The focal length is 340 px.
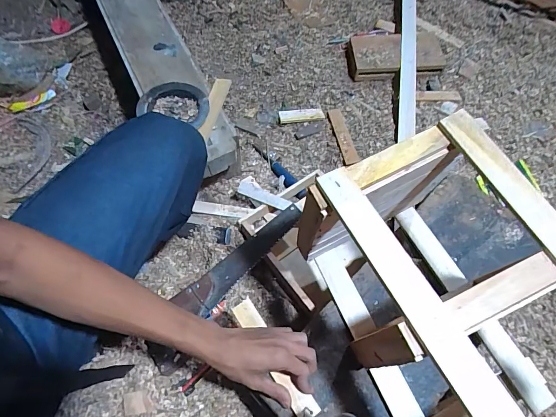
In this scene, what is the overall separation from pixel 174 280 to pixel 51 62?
68.1 centimetres

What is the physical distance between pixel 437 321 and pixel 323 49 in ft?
2.818

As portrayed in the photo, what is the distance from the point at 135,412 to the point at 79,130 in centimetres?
61.1

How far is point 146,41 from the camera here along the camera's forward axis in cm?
70.2

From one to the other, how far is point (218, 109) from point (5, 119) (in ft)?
1.852

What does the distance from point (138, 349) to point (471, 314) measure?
507 millimetres

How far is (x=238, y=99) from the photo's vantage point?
2.827ft

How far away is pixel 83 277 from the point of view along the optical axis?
1.067ft

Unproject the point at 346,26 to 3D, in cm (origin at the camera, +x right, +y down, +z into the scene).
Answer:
(20.4, -53.7, 101.2)

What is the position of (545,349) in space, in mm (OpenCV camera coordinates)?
(453, 239, 581)

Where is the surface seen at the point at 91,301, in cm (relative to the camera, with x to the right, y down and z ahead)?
(-17.8, 8.9, 32.8)

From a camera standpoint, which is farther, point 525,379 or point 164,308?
point 525,379

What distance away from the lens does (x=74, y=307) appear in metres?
0.322

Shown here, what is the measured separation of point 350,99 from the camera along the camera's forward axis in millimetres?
867

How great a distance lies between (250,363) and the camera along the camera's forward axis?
41.3 centimetres

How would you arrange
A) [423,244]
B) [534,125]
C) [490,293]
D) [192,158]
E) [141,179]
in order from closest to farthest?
1. [490,293]
2. [141,179]
3. [192,158]
4. [423,244]
5. [534,125]

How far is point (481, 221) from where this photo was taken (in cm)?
58.0

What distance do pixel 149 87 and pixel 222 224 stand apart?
29.1 cm

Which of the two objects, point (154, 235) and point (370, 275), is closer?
point (154, 235)

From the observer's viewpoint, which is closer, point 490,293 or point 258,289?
point 490,293

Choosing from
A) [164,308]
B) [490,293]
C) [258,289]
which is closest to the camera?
[490,293]

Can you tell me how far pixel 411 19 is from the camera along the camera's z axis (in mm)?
979

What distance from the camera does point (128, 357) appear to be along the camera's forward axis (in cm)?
56.6
